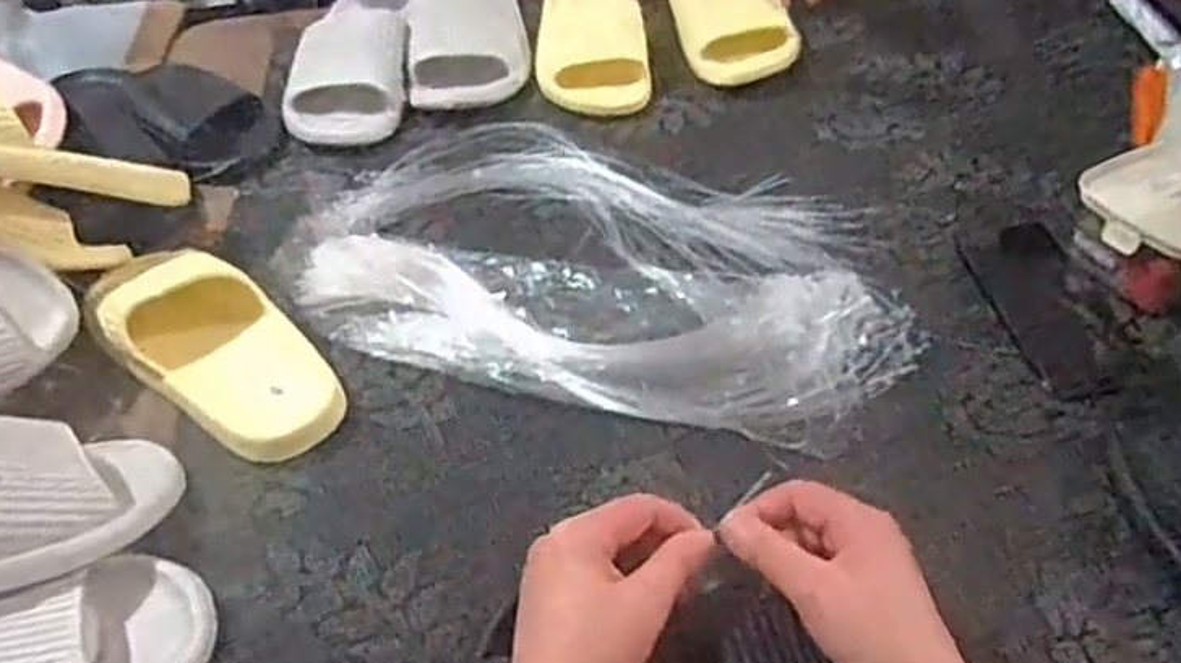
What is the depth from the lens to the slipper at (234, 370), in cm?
68.8
